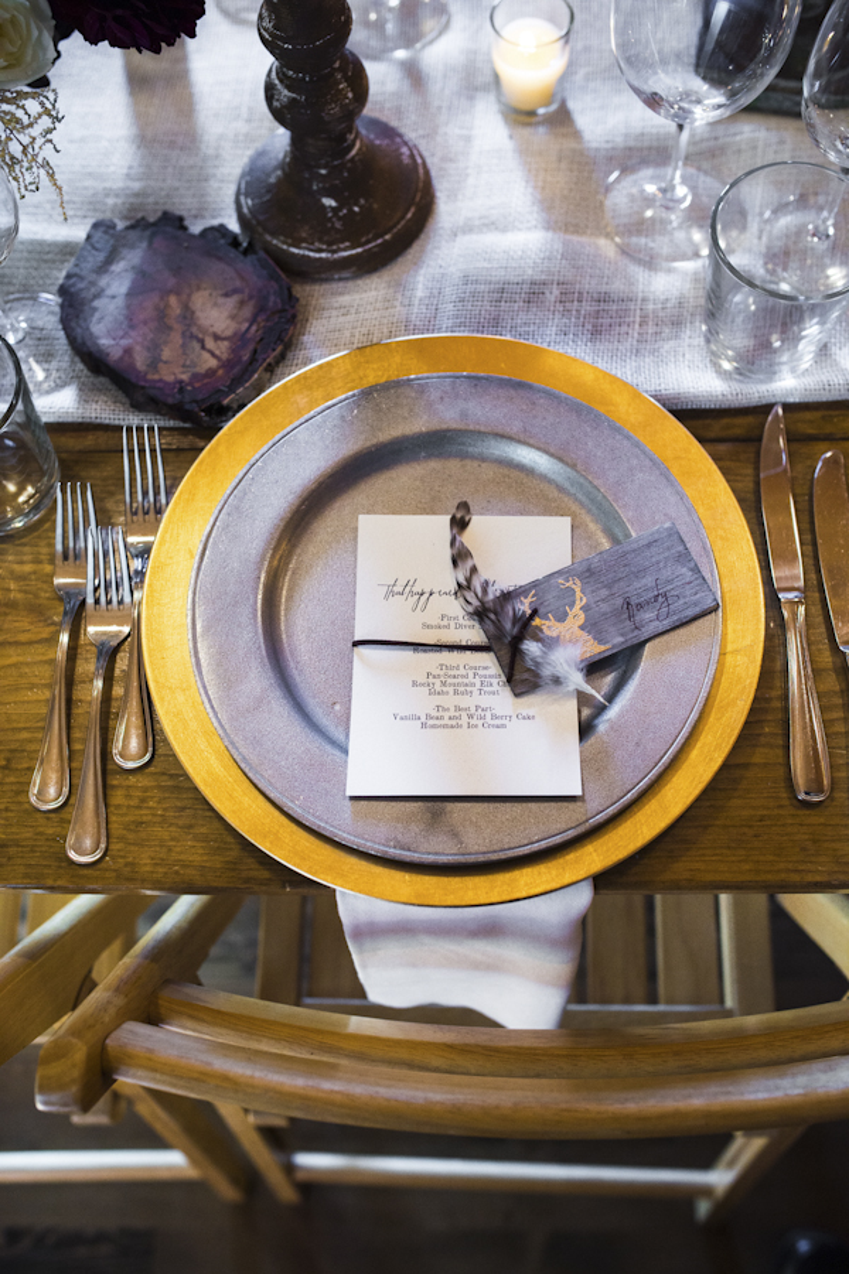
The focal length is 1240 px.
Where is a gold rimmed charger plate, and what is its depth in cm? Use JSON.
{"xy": [389, 871], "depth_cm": 60.5}
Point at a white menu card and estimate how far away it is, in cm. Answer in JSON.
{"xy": [452, 689], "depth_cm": 65.0}
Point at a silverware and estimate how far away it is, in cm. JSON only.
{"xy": [791, 612], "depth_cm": 66.8}
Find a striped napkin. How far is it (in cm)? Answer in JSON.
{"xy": [470, 953], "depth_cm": 63.0}
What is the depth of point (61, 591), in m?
0.695
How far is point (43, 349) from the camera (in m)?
0.778
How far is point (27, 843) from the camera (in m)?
0.643
